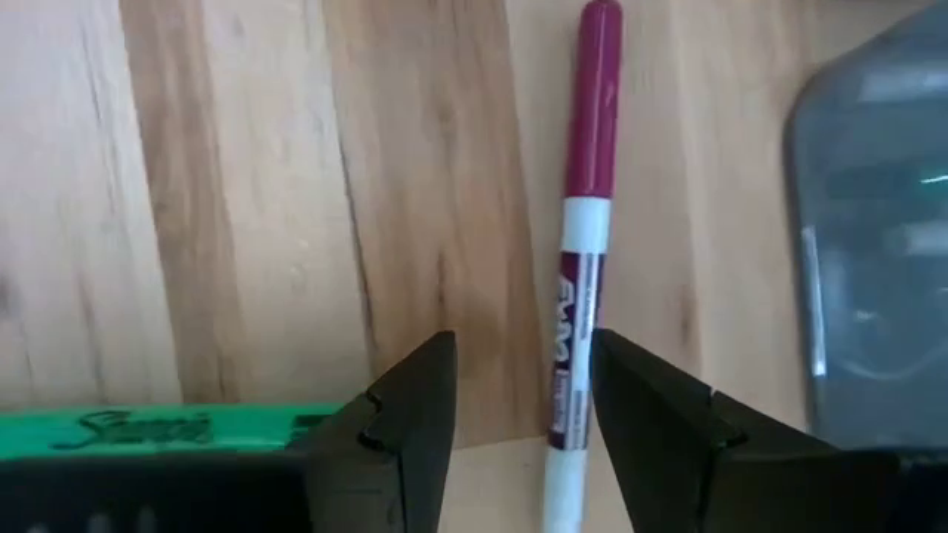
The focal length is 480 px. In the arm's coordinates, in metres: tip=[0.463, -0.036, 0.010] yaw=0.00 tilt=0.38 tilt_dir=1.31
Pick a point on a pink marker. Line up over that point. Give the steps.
Pink marker: at (576, 253)
Spot straight below the gripper: (517, 338)
Error right in the image ≈ 0.013 m
Error up in the image ≈ 0.021 m
Image right, in the arm's axes = (cos(yaw), sin(yaw)) = (cos(0.00), sin(0.00)) = (1.000, 0.000)
Image up, in the arm's axes = (-sin(yaw), cos(yaw)) = (0.000, 1.000)
Move = error right × image right + error up × image up = 0.013 × (1.000, 0.000) + 0.021 × (0.000, 1.000) = (0.013, 0.021) m
Target = tip + move = (0.463, -0.036) + (0.013, 0.021) = (0.476, -0.015) m
Distance to move = √(0.013² + 0.021²) = 0.025 m
Lined up already (within 0.02 m)? 0.025 ≥ 0.02, so no
